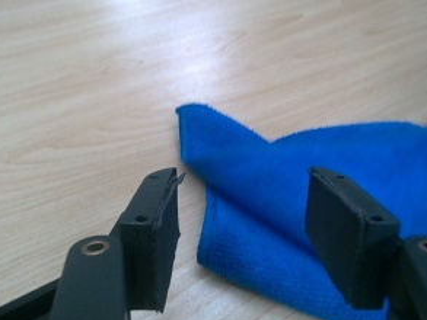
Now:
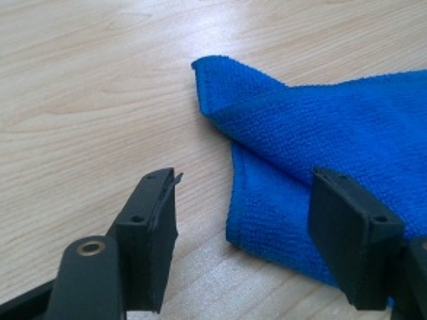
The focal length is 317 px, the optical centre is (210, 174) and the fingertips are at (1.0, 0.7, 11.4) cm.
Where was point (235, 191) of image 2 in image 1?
[206, 222]
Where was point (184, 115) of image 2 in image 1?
[169, 153]
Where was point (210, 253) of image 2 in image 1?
[188, 273]
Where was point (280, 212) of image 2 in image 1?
[242, 240]
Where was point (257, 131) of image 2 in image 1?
[229, 173]
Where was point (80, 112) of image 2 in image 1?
[78, 147]
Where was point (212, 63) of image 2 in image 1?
[192, 110]
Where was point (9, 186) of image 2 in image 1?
[13, 212]
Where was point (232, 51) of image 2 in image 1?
[213, 97]
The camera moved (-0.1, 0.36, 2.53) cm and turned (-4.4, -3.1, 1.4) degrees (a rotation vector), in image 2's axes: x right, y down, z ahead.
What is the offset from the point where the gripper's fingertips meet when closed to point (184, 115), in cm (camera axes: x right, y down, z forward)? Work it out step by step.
Same point in image 1: (169, 153)
Lens distortion: small
With the camera's turn undone = (169, 153) rotated by (4.4, 3.1, -1.4) degrees = (185, 129)
Disparity in y = 129 - 115 = 14 px
Pixels from centre = 129 - 174 = -45 px
Depth = (focal length * move down - pixels from centre * move ahead) / disparity = (317 * 0.36 - (-45) * 2.53) / 14 = (114.12 - (-113.85)) / 14 = 227.97 / 14 = 16.3 cm
Right of the camera = (x - centre x) * depth / focal length = (184 - 210) * 16.3 / 317 = -1.3 cm
Down from the camera = (y - centre y) * depth / focal length = (115 - 174) * 16.3 / 317 = -3.0 cm
From the fingertips = (right, down, depth) - fingertips = (-1.3, -3.0, 16.3) - (1.0, 0.7, 11.4) = (-2.3, -3.7, 4.9) cm
Would the fingertips close on that exact spot? no
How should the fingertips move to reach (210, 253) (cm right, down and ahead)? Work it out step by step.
Same point in image 1: (188, 273)
Lens distortion: small
With the camera's turn undone = (188, 273) rotated by (4.4, 3.1, -1.4) degrees = (208, 247)
Disparity in y = 247 - 253 = -6 px, too small to triangulate
Depth ≈ 12.8 cm
Right of the camera = (x - centre x) * depth / focal length = (210 - 210) * 12.8 / 317 = 0.0 cm
Down from the camera = (y - centre y) * depth / focal length = (253 - 174) * 12.8 / 317 = 3.2 cm
From the fingertips = (right, down, depth) - fingertips = (0.0, 3.2, 12.8) - (1.0, 0.7, 11.4) = (-1.0, 2.5, 1.4) cm
Would the fingertips close on that exact spot? no
